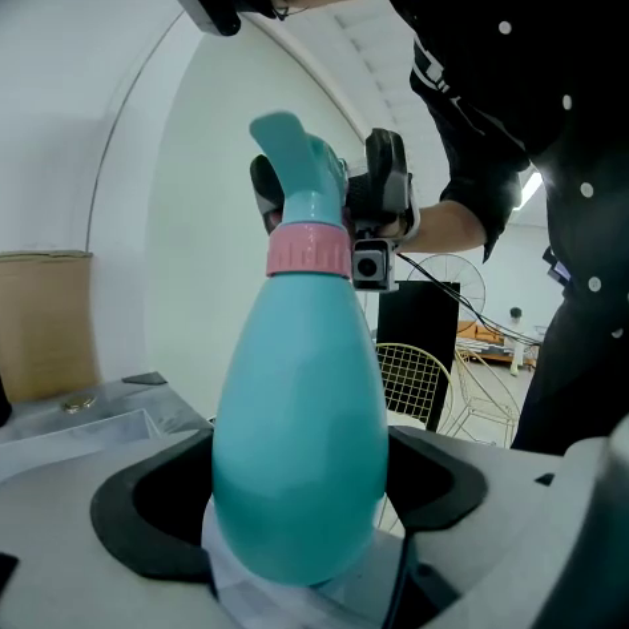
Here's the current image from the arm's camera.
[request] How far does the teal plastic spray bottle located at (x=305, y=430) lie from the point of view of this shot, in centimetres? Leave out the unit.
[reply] 6.2
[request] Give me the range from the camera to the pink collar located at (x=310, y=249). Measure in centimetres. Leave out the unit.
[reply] 7.5
